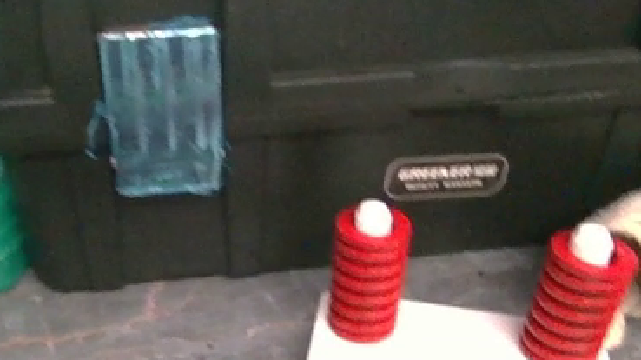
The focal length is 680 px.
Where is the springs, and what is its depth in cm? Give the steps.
Pixel: (370, 275)
Edges: (332, 268), (403, 275)
Size in the image = sqrt((403 - 332)^2 + (275 - 268)^2) = 71 px
Actual size ≈ 2.9 cm
Distance from the camera = focal length * actual size / size in the image = 680 * 2.9 / 71 = 27.8 cm
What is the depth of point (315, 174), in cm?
31.5
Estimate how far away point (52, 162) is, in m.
0.29
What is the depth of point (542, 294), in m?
0.27
